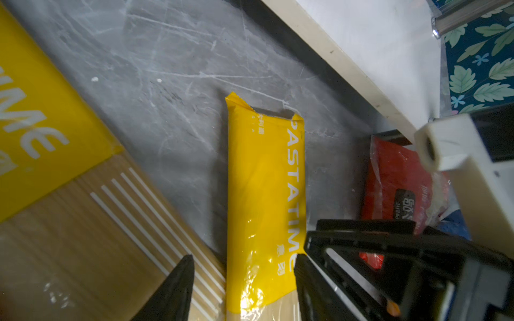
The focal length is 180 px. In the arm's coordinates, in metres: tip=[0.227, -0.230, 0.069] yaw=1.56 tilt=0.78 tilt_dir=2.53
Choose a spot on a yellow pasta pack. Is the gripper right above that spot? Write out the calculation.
Yellow pasta pack: at (266, 152)
Where the gripper would land: (208, 239)
Gap right in the image: about 0.037 m
Gap up in the image: about 0.065 m
Image right, in the arm's axes = (cos(yaw), sin(yaw)) = (cos(1.56), sin(1.56)) = (0.011, 1.000)
Image up, in the arm's axes = (-sin(yaw), cos(yaw)) = (-1.000, 0.011)
Move = gap right * image right + gap up * image up = 0.037 * (0.011, 1.000) + 0.065 * (-1.000, 0.011) = (-0.065, 0.038) m
Target = tip + move = (0.227, -0.230) + (-0.065, 0.038) = (0.162, -0.192) m
Distance to move = sqrt((-0.065)^2 + 0.038^2) = 0.075 m
Lined up (within 0.02 m)? 0.075 >= 0.02, so no
